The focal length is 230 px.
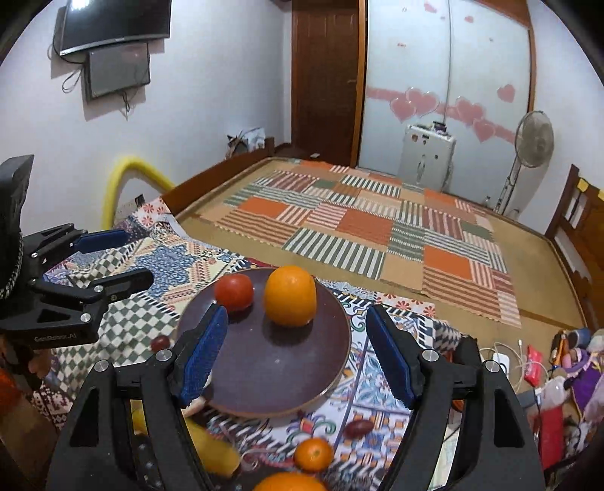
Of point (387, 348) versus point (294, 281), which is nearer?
point (387, 348)

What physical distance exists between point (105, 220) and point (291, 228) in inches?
43.51

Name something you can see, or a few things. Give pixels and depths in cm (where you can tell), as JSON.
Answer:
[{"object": "shallow plate", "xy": [302, 384], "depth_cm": 19.8}, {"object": "round dark purple plate", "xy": [272, 377], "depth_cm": 21.2}, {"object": "colourful patterned cloth", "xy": [174, 264], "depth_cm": 36.1}, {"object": "small orange tangerine", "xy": [313, 454]}]

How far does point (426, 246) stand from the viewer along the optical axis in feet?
2.291

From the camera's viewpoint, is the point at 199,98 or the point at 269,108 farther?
the point at 269,108

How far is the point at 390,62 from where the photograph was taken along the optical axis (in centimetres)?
129.7

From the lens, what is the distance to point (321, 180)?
1.082m

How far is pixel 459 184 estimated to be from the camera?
1.591 m

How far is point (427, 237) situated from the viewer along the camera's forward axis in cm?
74.1

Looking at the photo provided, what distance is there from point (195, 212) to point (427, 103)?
1.855 m

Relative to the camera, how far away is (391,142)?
1721 millimetres

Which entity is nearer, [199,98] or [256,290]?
[256,290]

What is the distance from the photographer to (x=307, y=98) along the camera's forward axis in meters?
2.296

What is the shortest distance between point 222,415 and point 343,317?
0.170 m

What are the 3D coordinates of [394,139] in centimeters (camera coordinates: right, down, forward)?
(84.2, -94.6, 169.2)

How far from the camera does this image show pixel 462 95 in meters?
1.163

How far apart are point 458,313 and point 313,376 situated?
1.624ft

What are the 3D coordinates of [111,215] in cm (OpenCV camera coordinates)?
(-105.8, -20.5, 103.8)
